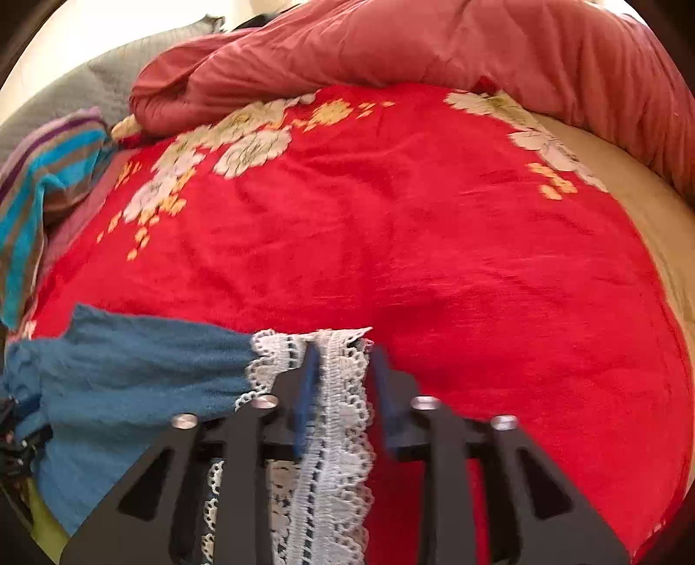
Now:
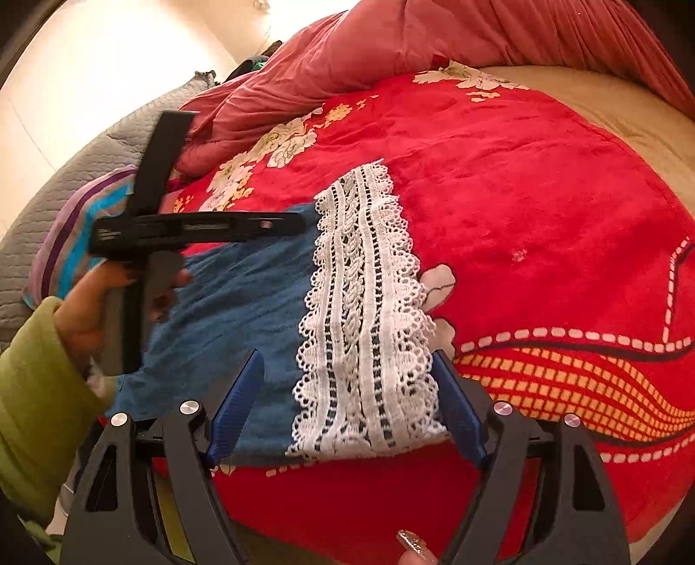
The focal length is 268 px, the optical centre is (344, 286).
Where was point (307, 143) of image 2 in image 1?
[274, 149]
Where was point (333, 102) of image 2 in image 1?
[331, 92]
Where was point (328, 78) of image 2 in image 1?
[336, 59]
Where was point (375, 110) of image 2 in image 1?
[384, 128]
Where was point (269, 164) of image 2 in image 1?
[218, 166]
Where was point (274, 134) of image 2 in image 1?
[245, 115]
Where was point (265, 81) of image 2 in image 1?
[259, 43]
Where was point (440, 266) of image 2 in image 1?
out of view
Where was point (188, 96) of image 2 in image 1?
[187, 38]
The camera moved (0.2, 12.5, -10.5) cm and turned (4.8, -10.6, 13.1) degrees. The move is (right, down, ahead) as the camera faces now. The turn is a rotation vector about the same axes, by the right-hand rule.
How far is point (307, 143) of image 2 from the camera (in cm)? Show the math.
Same point in image 1: (274, 149)
Lens distortion: too large to triangulate
Depth ≈ 41.6 cm
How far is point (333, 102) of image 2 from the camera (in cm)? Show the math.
Same point in image 1: (331, 92)
Lens distortion: too large to triangulate
Depth ≈ 48.7 cm
